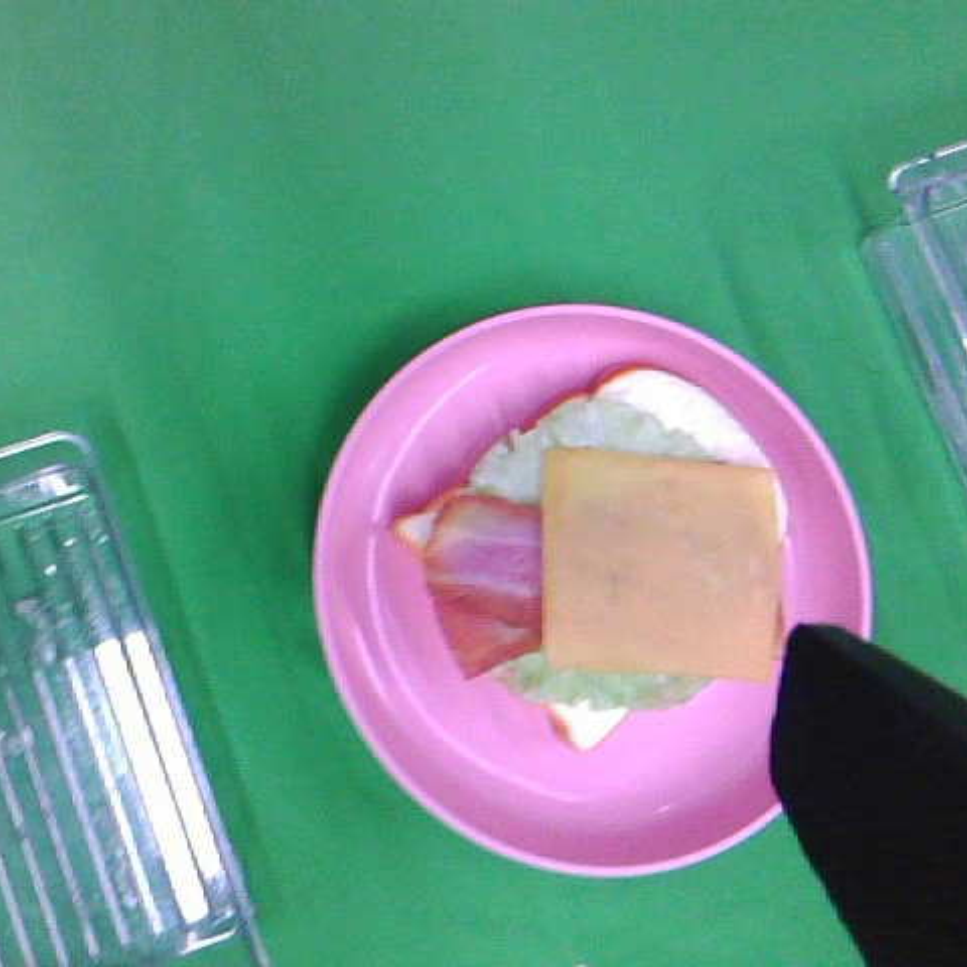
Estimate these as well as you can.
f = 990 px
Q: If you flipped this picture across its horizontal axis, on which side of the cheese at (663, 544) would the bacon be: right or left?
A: left
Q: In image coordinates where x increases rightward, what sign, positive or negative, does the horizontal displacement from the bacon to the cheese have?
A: positive
